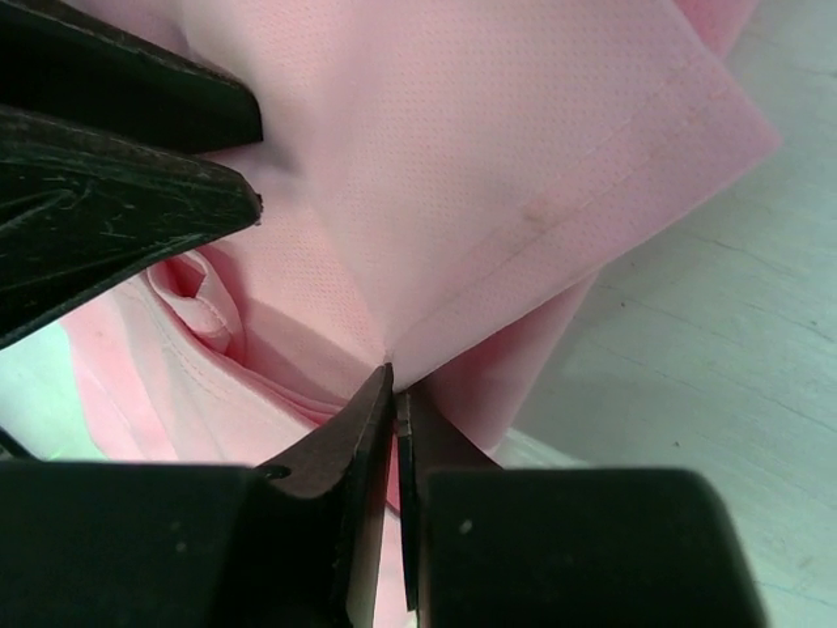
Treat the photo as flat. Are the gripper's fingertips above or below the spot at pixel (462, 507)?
Above
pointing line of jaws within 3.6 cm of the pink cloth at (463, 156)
Nope
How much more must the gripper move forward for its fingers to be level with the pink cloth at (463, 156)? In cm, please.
1.1 cm
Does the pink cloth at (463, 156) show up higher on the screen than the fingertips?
Yep
